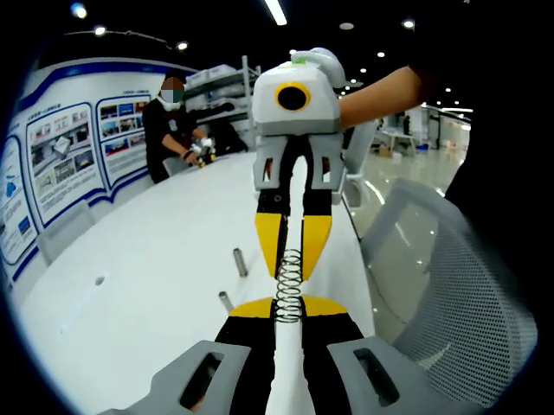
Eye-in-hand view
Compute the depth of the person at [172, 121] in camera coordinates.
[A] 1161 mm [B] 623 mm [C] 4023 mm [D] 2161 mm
[A]
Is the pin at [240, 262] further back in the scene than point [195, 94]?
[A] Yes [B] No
[B]
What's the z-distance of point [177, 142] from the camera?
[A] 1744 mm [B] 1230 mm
[B]
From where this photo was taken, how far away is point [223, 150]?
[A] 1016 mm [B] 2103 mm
[B]
